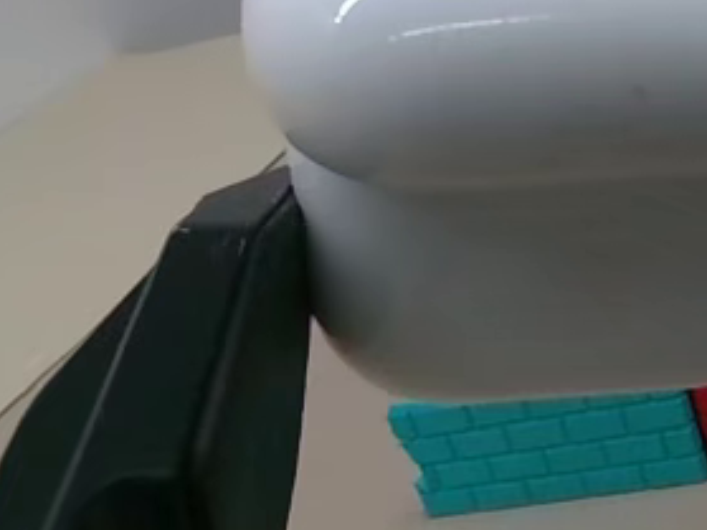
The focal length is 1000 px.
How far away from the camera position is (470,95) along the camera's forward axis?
7.1 cm

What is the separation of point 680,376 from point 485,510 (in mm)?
155

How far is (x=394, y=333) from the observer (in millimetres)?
92

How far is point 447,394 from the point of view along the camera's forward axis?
0.314 feet

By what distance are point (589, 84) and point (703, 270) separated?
2.5cm

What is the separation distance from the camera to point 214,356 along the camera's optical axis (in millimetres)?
68

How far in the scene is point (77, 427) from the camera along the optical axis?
67mm

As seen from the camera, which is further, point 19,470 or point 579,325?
point 579,325

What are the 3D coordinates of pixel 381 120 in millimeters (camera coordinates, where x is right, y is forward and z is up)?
(2, 72, 11)

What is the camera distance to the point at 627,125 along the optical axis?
0.232 ft

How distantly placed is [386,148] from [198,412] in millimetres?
23

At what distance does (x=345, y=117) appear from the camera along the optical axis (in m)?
0.07

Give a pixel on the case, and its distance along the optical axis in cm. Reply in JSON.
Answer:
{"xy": [586, 148], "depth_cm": 7.2}

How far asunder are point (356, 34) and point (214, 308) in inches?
0.86

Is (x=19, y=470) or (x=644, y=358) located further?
(x=644, y=358)

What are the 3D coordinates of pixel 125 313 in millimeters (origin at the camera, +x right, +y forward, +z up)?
(-16, 73, -3)

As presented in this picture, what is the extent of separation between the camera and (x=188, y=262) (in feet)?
0.25
